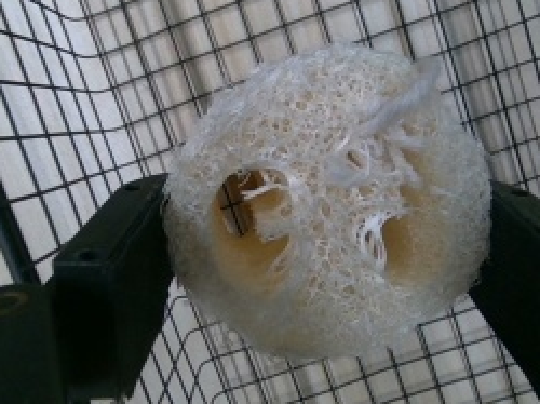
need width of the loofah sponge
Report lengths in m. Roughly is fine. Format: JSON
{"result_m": 0.06}

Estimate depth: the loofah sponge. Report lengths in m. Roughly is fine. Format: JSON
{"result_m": 0.08}

